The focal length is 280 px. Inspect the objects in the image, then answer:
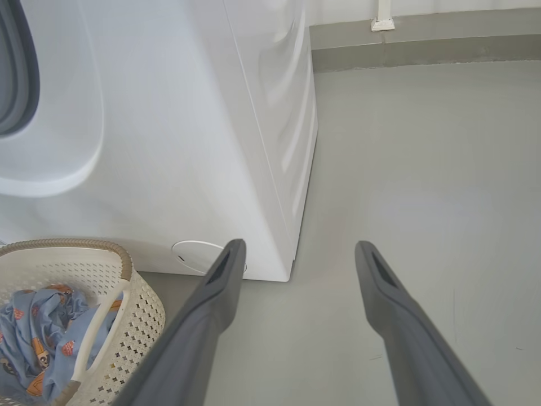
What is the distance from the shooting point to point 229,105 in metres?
0.208

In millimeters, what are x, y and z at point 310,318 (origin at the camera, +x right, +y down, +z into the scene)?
(58, 166, 392)

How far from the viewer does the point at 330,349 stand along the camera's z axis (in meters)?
0.359

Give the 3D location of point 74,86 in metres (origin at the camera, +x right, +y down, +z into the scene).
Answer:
(-0.165, -0.098, 0.239)

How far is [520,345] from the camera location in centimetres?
30.3

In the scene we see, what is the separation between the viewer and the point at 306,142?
521 millimetres

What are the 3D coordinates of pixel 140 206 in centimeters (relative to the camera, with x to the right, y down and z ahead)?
(-14.9, 0.4, 32.8)

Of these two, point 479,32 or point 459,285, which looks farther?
point 479,32

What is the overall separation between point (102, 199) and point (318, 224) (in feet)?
1.076

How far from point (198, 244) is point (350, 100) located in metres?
0.592

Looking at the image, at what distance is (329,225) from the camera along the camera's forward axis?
49.0 centimetres

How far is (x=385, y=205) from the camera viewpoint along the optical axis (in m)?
0.489

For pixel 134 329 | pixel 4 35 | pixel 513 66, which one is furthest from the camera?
pixel 513 66

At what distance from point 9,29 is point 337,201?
0.469 metres

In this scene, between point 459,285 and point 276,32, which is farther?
point 459,285

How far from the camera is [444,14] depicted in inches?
32.84

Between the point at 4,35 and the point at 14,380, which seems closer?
the point at 4,35

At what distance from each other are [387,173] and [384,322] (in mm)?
516

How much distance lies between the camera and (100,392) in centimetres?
30.2

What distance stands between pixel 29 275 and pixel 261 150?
0.463m

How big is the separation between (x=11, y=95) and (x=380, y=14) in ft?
3.030

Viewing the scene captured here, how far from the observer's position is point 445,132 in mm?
576

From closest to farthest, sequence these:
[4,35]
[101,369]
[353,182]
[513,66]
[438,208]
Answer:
[4,35]
[101,369]
[438,208]
[353,182]
[513,66]
